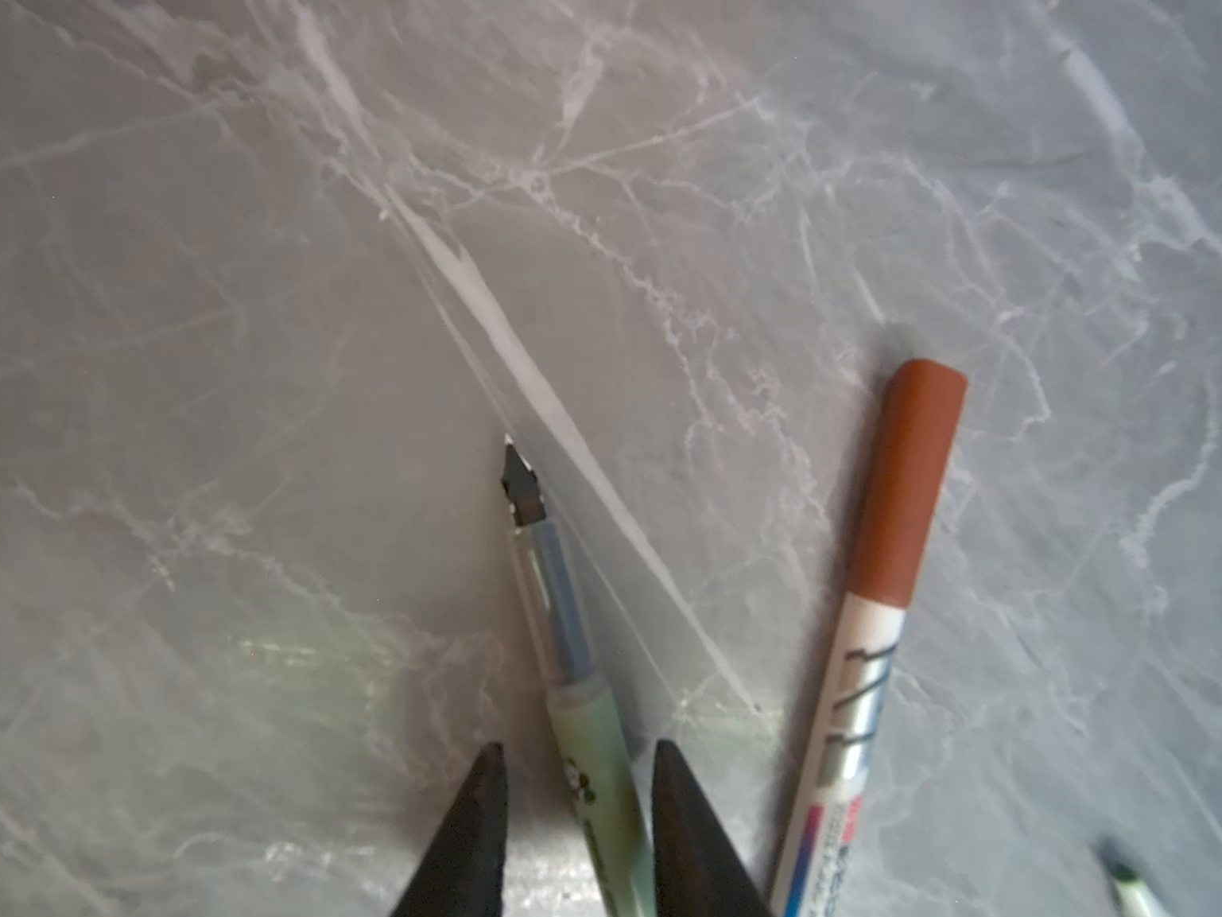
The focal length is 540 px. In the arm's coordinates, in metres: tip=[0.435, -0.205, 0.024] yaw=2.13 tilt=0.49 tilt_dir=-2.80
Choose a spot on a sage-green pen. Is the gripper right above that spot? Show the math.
Sage-green pen: pixel (607, 808)
Where the gripper would land: (583, 770)
Gap right in the picture ≈ 0.004 m
Gap up in the picture ≈ -0.005 m
Picture right, in the arm's axes = (cos(yaw), sin(yaw)) = (cos(2.13), sin(2.13)) = (-0.531, 0.848)
Picture up, in the arm's axes = (-sin(yaw), cos(yaw)) = (-0.848, -0.531)
Move = gap right * picture right + gap up * picture up = 0.004 * (-0.531, 0.848) + (-0.005) * (-0.848, -0.531) = (0.002, 0.006) m
Goal = tip + move = (0.435, -0.205) + (0.002, 0.006) = (0.437, -0.199) m
Length of the move = sqrt(0.002^2 + 0.006^2) = 0.006 m
Lined up (within 0.02 m)? 0.006 < 0.02, so yes
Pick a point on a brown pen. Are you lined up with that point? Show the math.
Brown pen: pixel (867, 651)
Where the gripper would land: (583, 770)
Gap right in the picture ≈ 0.051 m
Gap up in the picture ≈ 0.019 m
Picture right, in the arm's axes = (cos(yaw), sin(yaw)) = (cos(2.13), sin(2.13)) = (-0.531, 0.848)
Picture up, in the arm's axes = (-sin(yaw), cos(yaw)) = (-0.848, -0.531)
Move = gap right * picture right + gap up * picture up = 0.051 * (-0.531, 0.848) + 0.019 * (-0.848, -0.531) = (-0.043, 0.033) m
Goal = tip + move = (0.435, -0.205) + (-0.043, 0.033) = (0.392, -0.172) m
Length of the move = sqrt((-0.043)^2 + 0.033^2) = 0.054 m
Lined up (within 0.02 m)? 0.054 >= 0.02, so no
